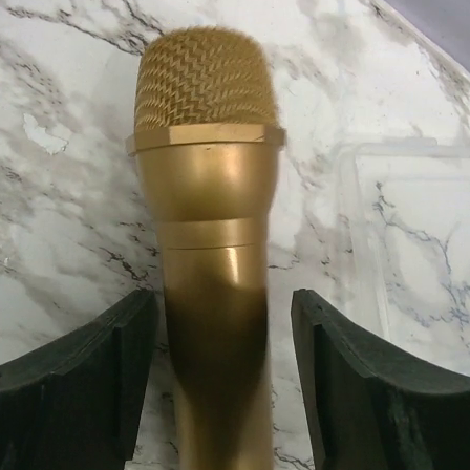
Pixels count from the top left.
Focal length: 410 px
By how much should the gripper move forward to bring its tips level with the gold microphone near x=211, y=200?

0.6cm

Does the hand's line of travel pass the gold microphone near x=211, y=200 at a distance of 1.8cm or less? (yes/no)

no

